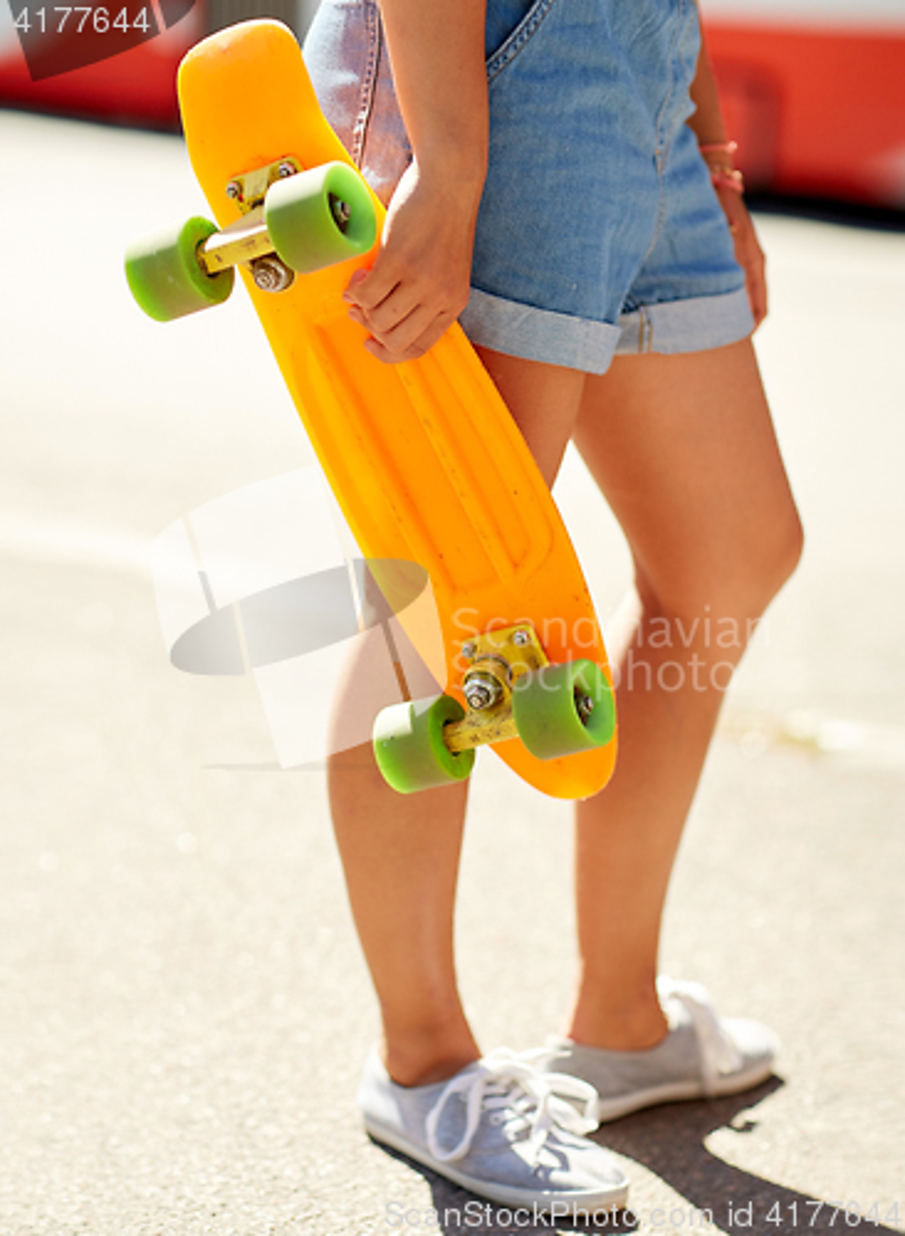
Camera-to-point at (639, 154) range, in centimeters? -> 148
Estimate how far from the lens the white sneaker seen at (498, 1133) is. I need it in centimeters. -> 156
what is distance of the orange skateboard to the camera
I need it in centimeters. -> 146
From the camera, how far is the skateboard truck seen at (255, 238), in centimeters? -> 136
